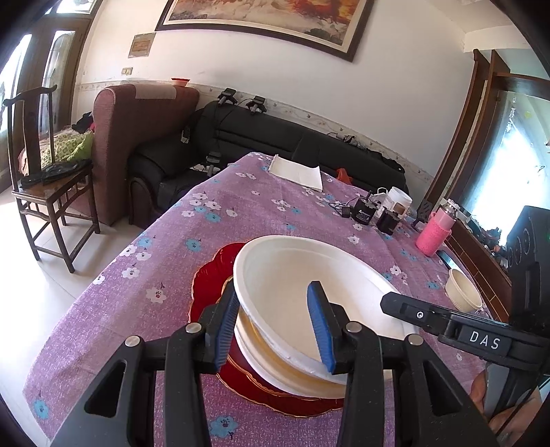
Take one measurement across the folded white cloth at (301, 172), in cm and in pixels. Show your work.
Physical size ≈ 17.8 cm
Edges: (270, 162), (321, 180)
Size in the image = √((321 − 270)² + (180 − 162)²) = 54 px
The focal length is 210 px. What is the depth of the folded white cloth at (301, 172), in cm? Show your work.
Distance from the camera = focal length × physical size / size in the image = 210 × 17.8 / 54 = 69.2 cm
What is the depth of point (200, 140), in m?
1.444
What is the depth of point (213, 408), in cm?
12.1
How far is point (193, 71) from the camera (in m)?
1.408
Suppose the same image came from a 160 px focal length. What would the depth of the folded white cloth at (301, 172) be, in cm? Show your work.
Distance from the camera = focal length × physical size / size in the image = 160 × 17.8 / 54 = 52.7 cm
